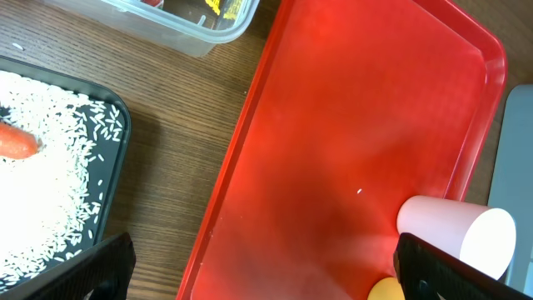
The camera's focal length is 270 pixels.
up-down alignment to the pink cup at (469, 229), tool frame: Down by 9.3 cm.
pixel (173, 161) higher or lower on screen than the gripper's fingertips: Higher.
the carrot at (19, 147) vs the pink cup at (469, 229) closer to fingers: The carrot.
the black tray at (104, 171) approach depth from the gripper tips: 11.0 cm.
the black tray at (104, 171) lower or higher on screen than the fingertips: Higher.
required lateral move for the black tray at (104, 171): Left.
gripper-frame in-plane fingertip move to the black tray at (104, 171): Left by 12.6 cm / down by 3.5 cm.
